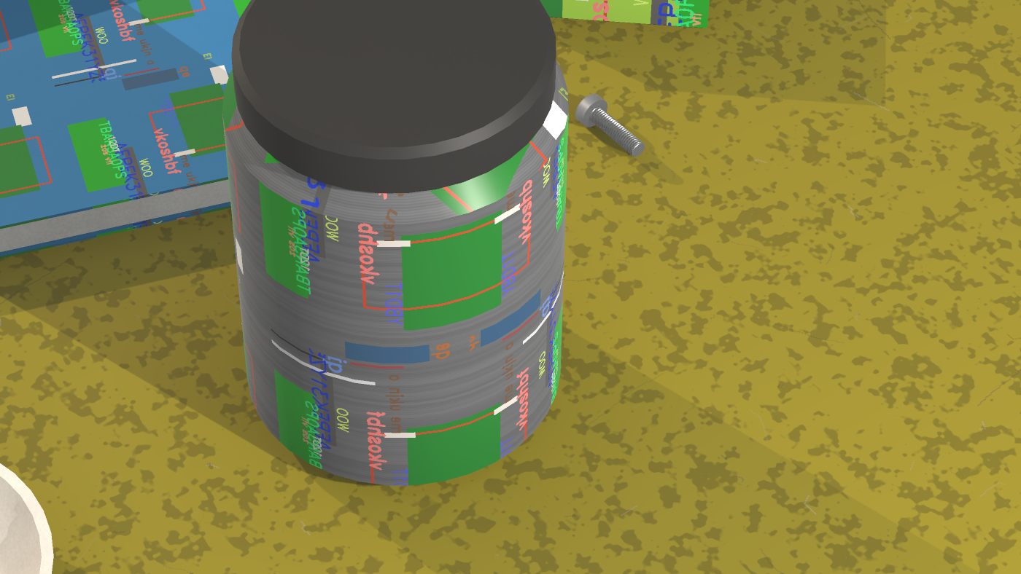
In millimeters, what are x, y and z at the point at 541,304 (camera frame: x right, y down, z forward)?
(8, 4, 708)

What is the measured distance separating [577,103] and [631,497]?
0.150 metres

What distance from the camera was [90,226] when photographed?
0.795 meters

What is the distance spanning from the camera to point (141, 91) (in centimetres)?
82.0

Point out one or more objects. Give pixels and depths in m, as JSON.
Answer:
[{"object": "bolt", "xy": [599, 117], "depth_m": 0.822}]

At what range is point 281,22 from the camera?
2.217 ft

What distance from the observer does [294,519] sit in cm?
72.8

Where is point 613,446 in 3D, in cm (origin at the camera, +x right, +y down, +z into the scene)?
(2.7, 4.2, 74.6)

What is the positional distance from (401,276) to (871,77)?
0.747 feet

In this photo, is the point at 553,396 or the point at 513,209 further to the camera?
the point at 553,396

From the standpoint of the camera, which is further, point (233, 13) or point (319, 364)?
point (233, 13)

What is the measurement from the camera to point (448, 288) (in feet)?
2.220

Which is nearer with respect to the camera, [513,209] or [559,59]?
[513,209]

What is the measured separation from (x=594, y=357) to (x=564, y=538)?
6.3cm

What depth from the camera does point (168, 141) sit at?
805 mm

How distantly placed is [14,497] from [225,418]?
6.5 centimetres

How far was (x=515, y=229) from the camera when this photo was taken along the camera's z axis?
676 millimetres

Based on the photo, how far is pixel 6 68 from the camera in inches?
32.52
